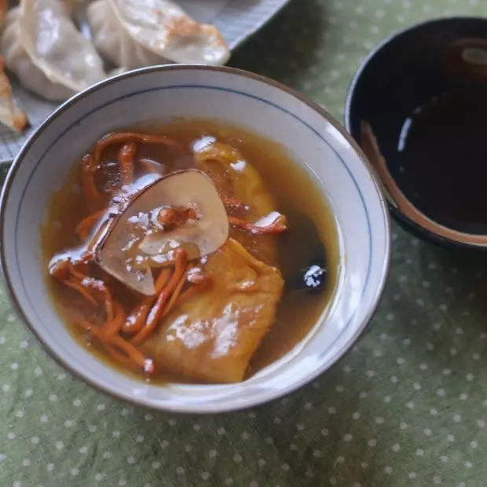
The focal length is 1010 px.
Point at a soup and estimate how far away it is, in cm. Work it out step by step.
Pixel: (190, 252)
Opposite edges: (42, 238), (338, 266)
Apparent size = √((338 − 42)² + (266 − 238)²) = 297 px
Physical size ≈ 8.9 cm
Distance = focal length × physical size / apparent size = 1010 × 8.9 / 297 = 30.3 cm
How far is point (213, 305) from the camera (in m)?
0.294
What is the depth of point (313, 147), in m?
0.309
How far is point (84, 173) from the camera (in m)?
0.306
